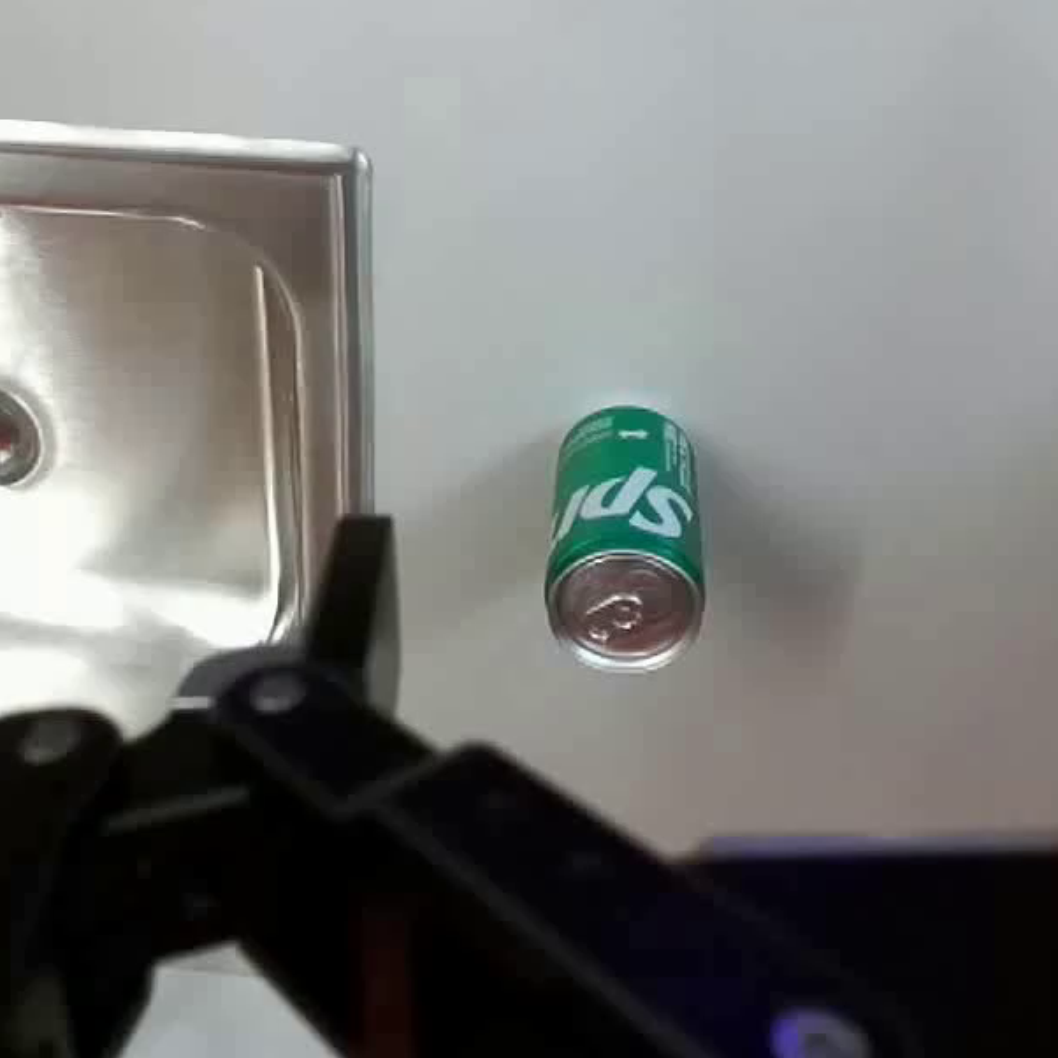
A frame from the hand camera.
The can seen at (626,508) has a depth from the camera of 47.8cm.
The true width of the can seen at (626,508) is 5.8cm.
The longest measurement of the can seen at (626,508) is around 10.6cm.
